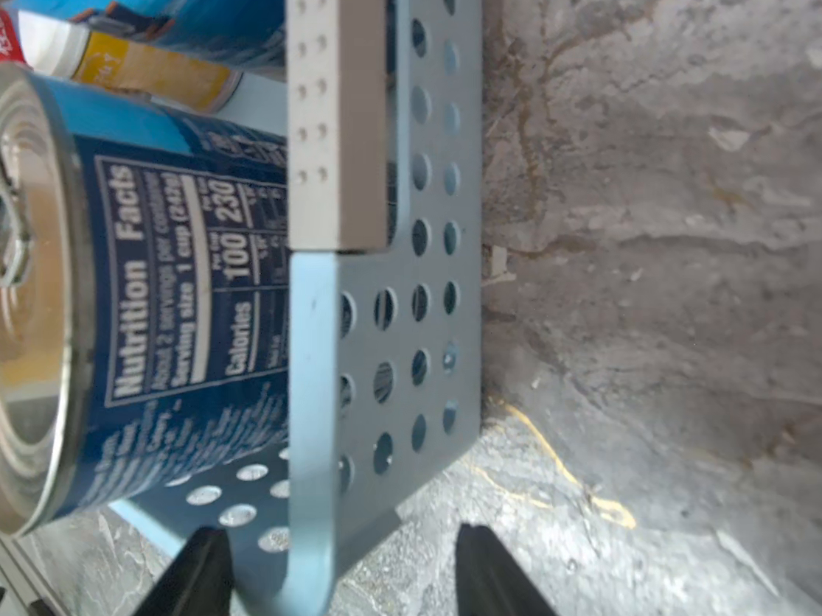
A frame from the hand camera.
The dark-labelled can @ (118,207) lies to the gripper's left.
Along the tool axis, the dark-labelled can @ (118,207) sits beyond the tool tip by 0.026 metres.
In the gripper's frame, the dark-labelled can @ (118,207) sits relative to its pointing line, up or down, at 0.056 metres up.
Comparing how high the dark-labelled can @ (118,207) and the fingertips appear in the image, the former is higher.
